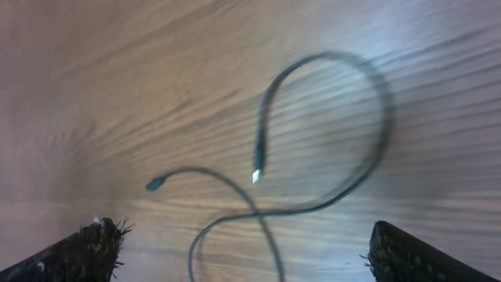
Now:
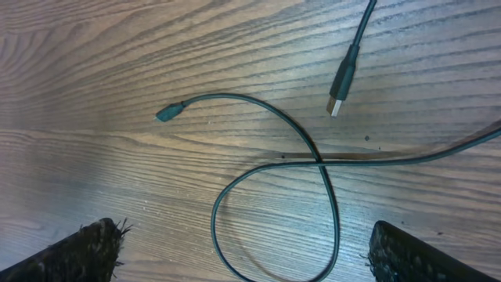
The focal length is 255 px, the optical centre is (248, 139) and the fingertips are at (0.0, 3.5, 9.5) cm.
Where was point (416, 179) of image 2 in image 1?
[321, 222]
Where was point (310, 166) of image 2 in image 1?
[252, 218]
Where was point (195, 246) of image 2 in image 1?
out of view
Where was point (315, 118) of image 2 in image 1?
[249, 182]
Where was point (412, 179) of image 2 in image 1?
[318, 223]
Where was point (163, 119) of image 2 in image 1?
[151, 189]
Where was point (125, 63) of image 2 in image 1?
[124, 150]
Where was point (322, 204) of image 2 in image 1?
[265, 246]
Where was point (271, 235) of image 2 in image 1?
[235, 275]
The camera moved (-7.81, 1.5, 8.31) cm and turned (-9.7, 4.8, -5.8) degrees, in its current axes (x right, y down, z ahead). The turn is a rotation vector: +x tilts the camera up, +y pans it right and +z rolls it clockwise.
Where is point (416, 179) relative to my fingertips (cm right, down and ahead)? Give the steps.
In image 1: (321, 222)
Lens distortion: small
Without the rotation = (321, 222) rotated by (9.7, -4.8, 5.8) degrees = (290, 181)
Disparity in x = 290 − 416 = -126 px
Pixels from centre = 290 − 248 = 42 px
Depth = (focal length × move right − pixels from centre × move ahead) ÷ disparity = (255 × (-7.81) − 42 × 8.31) ÷ (-126) = (-1991.55 − 349.02) ÷ (-126) = -2340.57 ÷ (-126) = 18.6 cm
Right of the camera = (x − centre x) × depth ÷ focal length = (416 − 248) × 18.6 ÷ 255 = 12.3 cm
Down from the camera = (y − centre y) × depth ÷ focal length = (179 − 139) × 18.6 ÷ 255 = 2.9 cm
Offset = (right, down, depth) − fingertips = (12.3, 2.9, 18.6) − (0.0, 3.5, 9.5) = (12.3, -0.6, 9.1) cm
Would closing now pinch that exact spot? no
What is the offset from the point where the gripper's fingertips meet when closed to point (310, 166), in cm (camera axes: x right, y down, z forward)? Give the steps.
In image 1: (252, 218)
Lens distortion: small
Without the rotation = (252, 218) rotated by (9.7, -4.8, 5.8) degrees = (225, 172)
Disparity in x = 225 − 310 = -85 px
Pixels from centre = 225 − 248 = -23 px
Depth = (focal length × move right − pixels from centre × move ahead) ÷ disparity = (255 × (-7.81) − (-23) × 8.31) ÷ (-85) = (-1991.55 − (-191.13)) ÷ (-85) = -1800.42 ÷ (-85) = 21.2 cm
Right of the camera = (x − centre x) × depth ÷ focal length = (310 − 248) × 21.2 ÷ 255 = 5.2 cm
Down from the camera = (y − centre y) × depth ÷ focal length = (166 − 139) × 21.2 ÷ 255 = 2.2 cm
Offset = (right, down, depth) − fingertips = (5.2, 2.2, 21.2) − (0.0, 3.5, 9.5) = (5.2, -1.3, 11.7) cm
Would closing now pinch that exact spot? no
